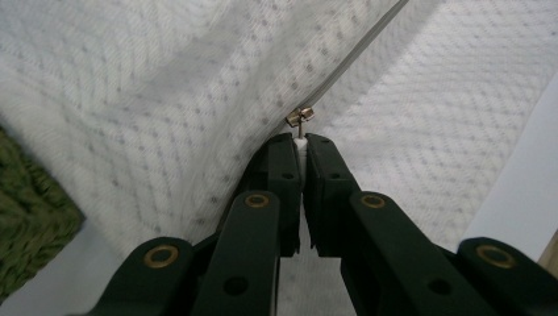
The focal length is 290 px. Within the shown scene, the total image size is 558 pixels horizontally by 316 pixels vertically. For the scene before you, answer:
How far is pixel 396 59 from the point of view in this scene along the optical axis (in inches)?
5.17

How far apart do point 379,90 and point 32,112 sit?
0.450 ft

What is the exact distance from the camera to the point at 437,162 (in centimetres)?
12.5

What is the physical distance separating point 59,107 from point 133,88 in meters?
0.028

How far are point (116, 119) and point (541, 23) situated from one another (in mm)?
208

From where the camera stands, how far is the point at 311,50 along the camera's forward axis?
98mm

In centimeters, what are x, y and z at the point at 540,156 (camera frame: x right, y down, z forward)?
(12.4, -0.1, 13.5)

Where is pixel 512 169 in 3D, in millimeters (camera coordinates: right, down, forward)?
(108, 5, 131)

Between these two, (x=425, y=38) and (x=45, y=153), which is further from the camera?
(x=425, y=38)

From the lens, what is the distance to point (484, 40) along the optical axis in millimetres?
142

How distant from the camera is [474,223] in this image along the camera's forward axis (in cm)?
12.3

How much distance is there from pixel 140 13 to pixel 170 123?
4.3 centimetres

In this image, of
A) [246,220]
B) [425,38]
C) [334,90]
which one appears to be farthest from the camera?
[425,38]

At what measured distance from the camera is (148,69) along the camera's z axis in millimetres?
103

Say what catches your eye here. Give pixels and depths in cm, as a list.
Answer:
- metal zipper slider (300, 117): 10.4 cm

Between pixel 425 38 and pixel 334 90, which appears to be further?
pixel 425 38

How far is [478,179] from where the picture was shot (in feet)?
0.416

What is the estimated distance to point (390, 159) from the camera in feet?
0.397
